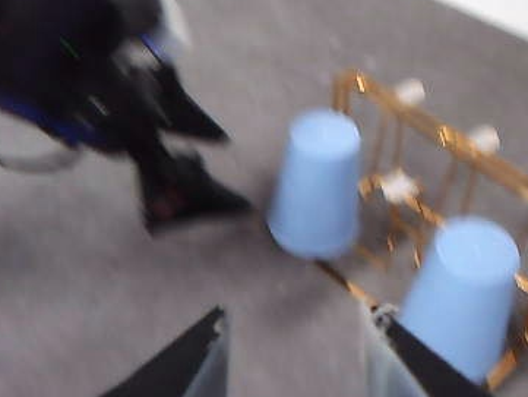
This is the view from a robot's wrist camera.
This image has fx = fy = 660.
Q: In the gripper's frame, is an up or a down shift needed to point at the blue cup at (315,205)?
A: Down.
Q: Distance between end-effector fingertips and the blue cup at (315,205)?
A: Approximately 41.2 cm.
